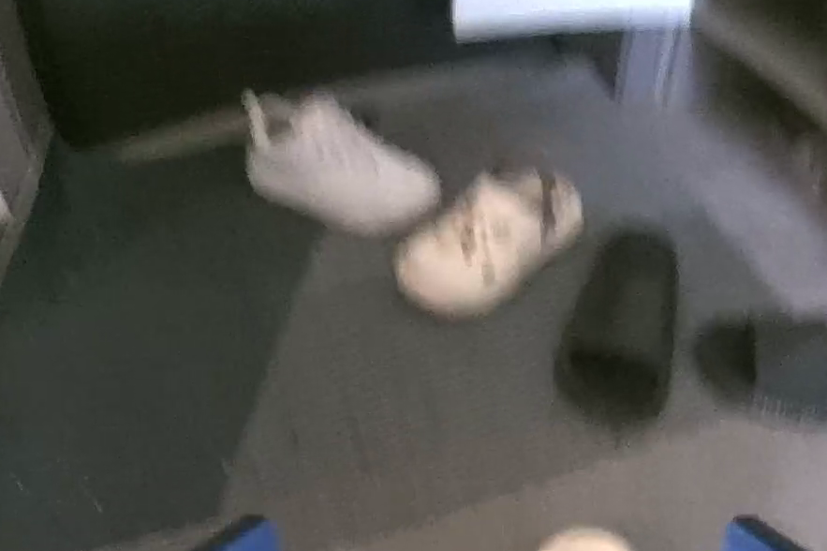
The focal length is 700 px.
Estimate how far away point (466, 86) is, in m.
1.10
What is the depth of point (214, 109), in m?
1.00
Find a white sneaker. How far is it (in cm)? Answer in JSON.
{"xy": [314, 161], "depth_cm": 82.9}
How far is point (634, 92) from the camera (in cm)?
109.4
